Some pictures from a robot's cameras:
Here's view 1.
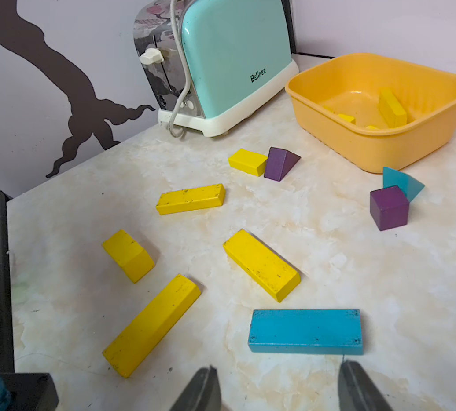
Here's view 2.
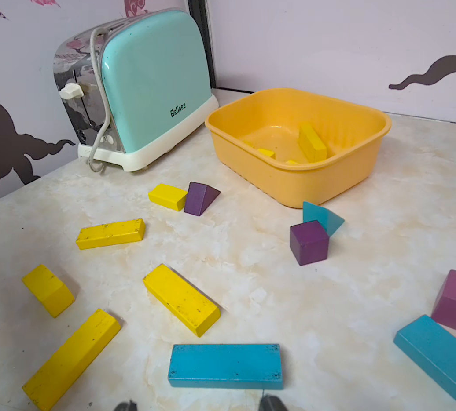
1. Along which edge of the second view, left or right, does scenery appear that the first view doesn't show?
right
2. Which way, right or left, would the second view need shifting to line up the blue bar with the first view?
right
